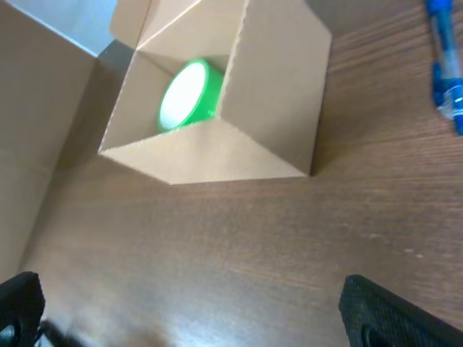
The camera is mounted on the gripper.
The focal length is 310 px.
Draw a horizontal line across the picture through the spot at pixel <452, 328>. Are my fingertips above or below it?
Above
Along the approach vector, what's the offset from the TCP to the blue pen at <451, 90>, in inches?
4.4in
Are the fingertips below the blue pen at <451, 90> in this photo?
Yes
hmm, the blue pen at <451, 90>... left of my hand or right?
Right
